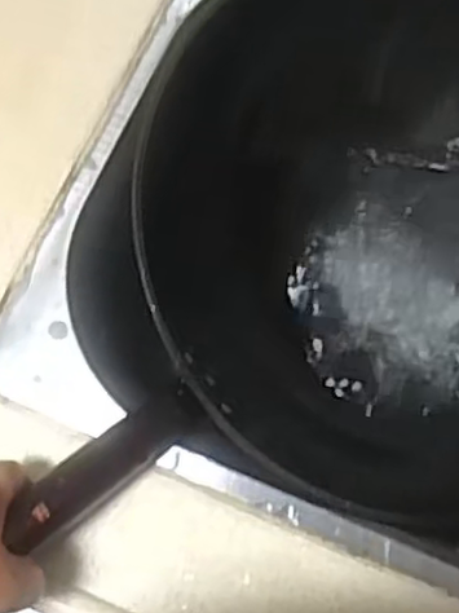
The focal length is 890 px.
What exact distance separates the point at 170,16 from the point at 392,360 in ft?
0.939

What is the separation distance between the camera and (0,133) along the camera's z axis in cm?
57.6

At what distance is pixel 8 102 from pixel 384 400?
12.70 inches

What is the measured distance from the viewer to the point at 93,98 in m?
0.588

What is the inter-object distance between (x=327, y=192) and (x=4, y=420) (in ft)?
0.915

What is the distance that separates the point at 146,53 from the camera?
23.95 inches

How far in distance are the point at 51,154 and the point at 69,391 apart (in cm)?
15.6

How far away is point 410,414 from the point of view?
610 millimetres

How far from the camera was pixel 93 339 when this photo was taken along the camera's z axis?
54.1 cm

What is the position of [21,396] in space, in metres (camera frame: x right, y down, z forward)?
(-0.123, 0.053, 0.526)

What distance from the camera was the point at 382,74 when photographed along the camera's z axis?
0.636 metres

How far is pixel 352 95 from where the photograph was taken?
639 mm

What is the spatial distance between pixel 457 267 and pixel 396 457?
0.474ft

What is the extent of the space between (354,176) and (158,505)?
0.285 meters

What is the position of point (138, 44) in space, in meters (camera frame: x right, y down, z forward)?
(-0.062, -0.181, 0.609)

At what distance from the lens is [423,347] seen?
0.627 m

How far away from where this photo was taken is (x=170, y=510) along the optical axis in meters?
0.500

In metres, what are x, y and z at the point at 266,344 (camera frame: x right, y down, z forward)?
(0.025, 0.026, 0.604)
